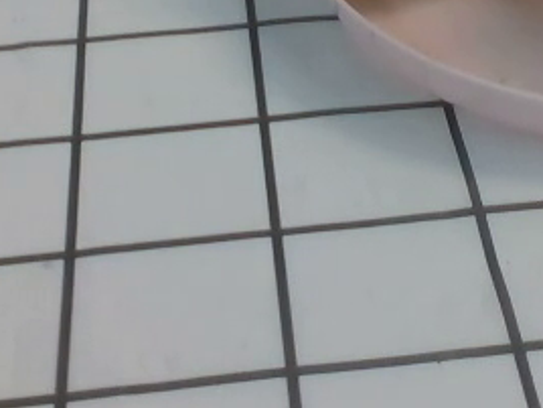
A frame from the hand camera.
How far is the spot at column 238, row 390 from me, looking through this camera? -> about 0.260 metres
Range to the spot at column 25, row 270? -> about 0.286 metres
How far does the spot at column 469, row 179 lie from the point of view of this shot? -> about 0.296 metres
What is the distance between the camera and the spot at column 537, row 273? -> about 0.275 metres
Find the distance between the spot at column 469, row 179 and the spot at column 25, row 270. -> about 0.107 metres
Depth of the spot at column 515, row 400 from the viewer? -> about 0.253 metres
